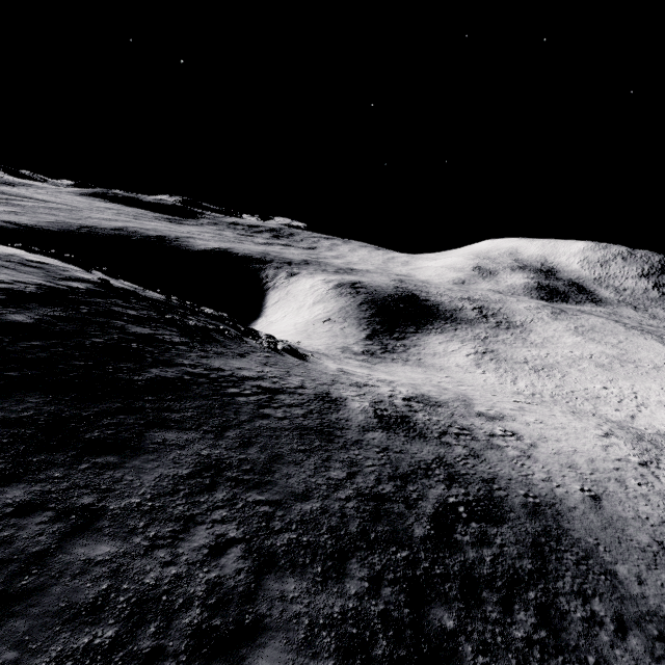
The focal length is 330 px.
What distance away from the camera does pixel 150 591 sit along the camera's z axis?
6.67m

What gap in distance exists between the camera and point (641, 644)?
9.73 meters

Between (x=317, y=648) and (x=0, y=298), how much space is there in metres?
18.0

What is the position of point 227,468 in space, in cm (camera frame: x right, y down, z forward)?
(-336, 431, 1058)

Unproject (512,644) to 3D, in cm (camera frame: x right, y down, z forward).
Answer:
(462, 800, 852)

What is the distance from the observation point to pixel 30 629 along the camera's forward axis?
553 cm

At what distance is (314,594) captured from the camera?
25.8 ft

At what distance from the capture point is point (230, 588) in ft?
23.9

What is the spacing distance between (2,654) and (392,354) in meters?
53.1

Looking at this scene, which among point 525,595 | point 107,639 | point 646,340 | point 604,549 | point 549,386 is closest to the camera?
point 107,639

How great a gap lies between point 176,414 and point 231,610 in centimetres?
686

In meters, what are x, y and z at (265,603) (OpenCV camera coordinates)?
(-1.47, 5.94, 7.29)

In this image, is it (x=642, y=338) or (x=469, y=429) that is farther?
(x=642, y=338)

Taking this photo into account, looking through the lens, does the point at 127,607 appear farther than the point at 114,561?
No

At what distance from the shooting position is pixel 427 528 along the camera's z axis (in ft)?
37.5

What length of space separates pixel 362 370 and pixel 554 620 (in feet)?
85.2

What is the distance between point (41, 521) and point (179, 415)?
5116 millimetres

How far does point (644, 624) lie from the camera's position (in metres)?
10.5

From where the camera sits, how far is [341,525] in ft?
33.4

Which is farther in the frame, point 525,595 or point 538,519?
point 538,519

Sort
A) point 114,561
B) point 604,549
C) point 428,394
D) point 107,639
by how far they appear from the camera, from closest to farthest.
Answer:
point 107,639, point 114,561, point 604,549, point 428,394

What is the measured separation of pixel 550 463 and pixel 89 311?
2647 cm

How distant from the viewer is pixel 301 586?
26.1ft
